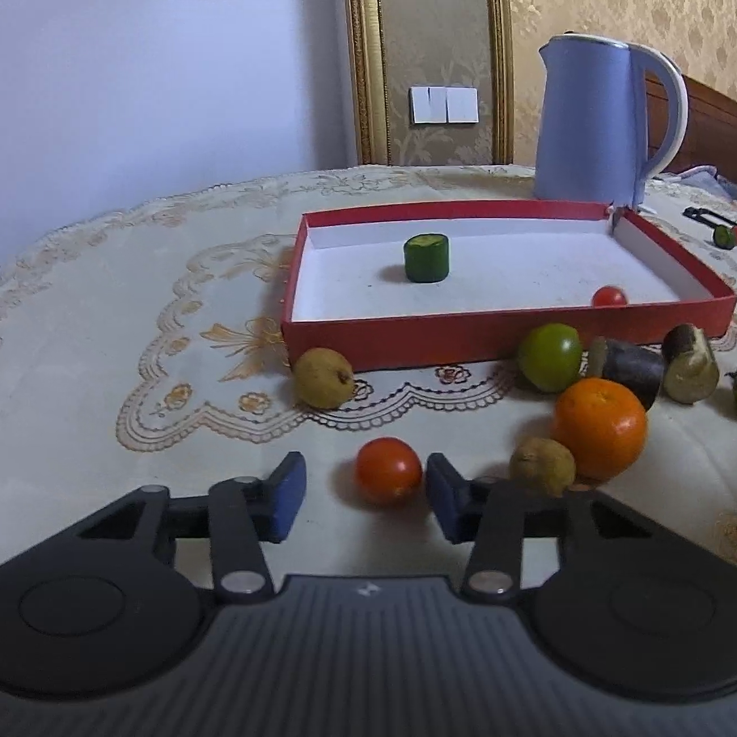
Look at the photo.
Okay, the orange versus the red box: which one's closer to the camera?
the orange
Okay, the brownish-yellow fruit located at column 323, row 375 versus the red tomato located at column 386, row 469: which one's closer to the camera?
the red tomato
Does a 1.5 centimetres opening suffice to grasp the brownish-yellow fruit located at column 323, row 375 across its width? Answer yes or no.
no
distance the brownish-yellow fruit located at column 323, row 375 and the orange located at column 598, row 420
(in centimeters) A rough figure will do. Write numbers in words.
twelve centimetres
